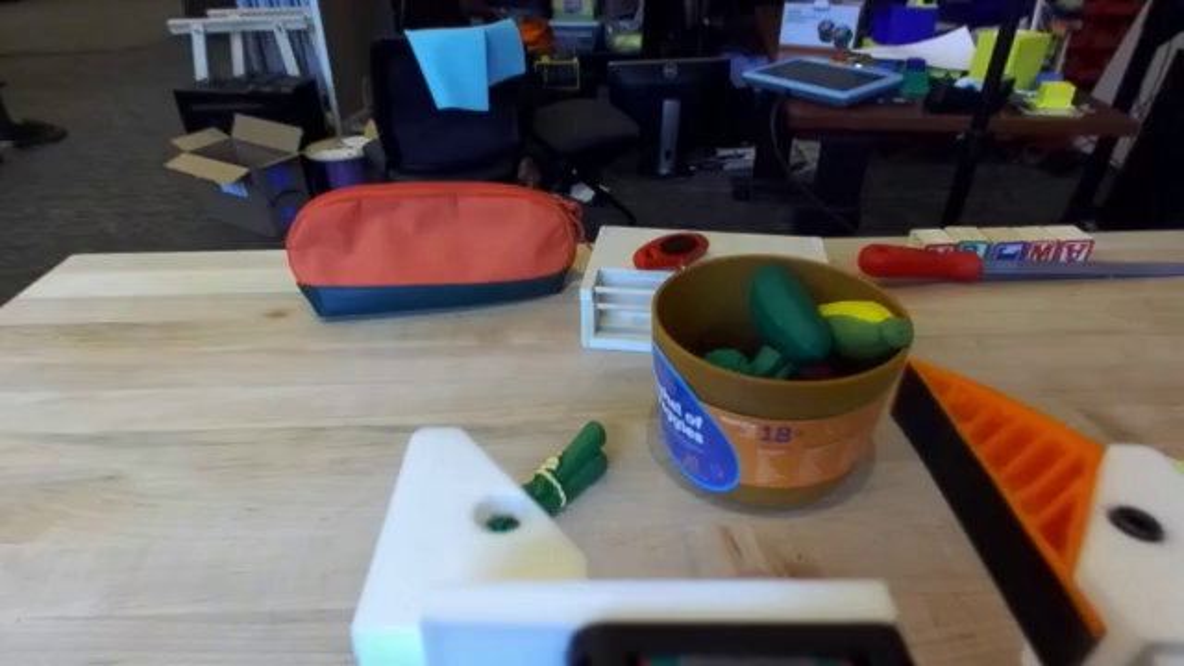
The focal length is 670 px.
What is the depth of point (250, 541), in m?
0.370
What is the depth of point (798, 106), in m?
1.476
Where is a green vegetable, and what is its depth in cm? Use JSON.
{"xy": [790, 326], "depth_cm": 36.5}
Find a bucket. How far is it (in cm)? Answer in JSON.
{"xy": [766, 437], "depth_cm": 33.8}
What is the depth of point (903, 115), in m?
1.417
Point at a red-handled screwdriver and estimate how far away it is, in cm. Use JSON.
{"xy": [885, 259], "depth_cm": 57.6}
